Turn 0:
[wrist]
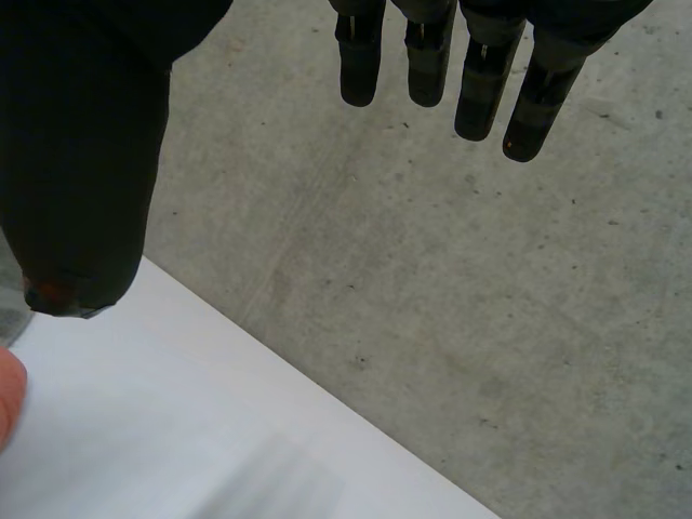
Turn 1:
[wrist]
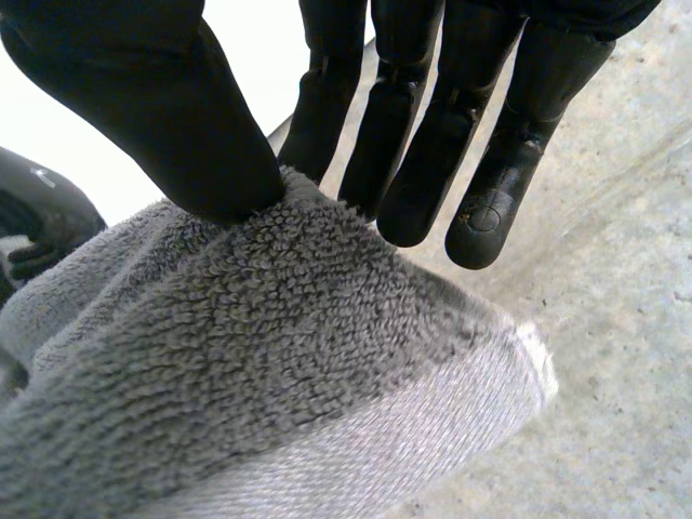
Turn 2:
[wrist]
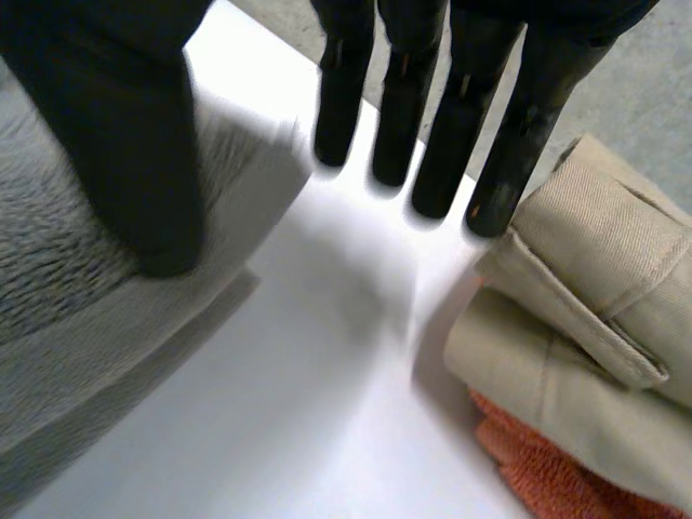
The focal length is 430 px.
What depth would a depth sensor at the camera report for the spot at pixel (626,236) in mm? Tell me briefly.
Around 113 millimetres.

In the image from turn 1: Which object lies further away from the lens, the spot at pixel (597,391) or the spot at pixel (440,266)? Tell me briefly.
I'd go with the spot at pixel (440,266).

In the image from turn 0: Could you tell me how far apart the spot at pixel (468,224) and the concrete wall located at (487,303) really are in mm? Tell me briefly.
Somewhere around 119 millimetres.

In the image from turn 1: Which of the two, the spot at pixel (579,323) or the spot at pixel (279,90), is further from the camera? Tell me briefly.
The spot at pixel (279,90), it's more distant.

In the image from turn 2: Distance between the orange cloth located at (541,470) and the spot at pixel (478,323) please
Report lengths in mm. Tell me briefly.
They're about 55 millimetres apart.

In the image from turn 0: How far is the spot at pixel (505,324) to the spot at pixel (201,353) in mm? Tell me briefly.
Close to 435 millimetres.

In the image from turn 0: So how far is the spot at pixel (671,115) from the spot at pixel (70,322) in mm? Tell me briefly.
~797 millimetres

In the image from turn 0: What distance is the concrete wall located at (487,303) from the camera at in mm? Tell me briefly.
It's 627 millimetres away.

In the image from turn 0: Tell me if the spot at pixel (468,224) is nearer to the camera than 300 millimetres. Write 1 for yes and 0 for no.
0

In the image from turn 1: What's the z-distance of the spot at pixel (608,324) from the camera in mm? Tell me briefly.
Around 610 millimetres.

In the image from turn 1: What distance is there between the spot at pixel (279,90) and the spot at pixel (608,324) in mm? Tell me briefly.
It's about 797 millimetres.

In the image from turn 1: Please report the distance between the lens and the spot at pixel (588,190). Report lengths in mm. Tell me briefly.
Approximately 667 millimetres.

